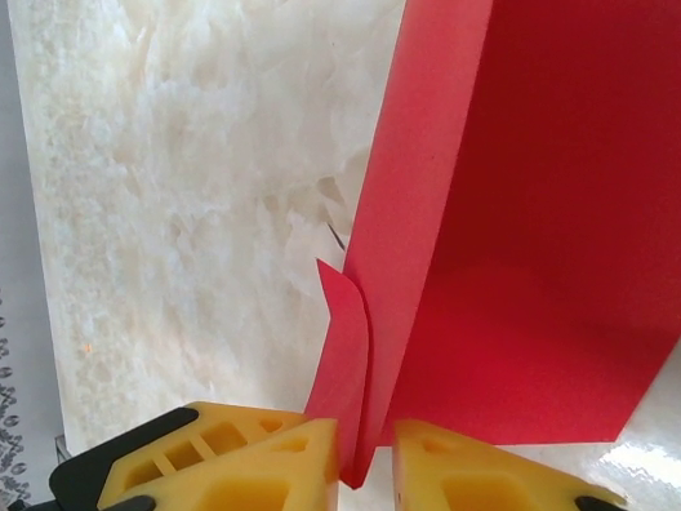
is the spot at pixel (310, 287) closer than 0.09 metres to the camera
Nope.
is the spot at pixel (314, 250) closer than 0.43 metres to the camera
Yep.
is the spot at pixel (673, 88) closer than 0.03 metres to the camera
Nope.
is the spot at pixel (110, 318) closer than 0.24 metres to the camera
Nope.
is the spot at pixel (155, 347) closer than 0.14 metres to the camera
Nope.
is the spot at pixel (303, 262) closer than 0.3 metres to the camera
Yep.
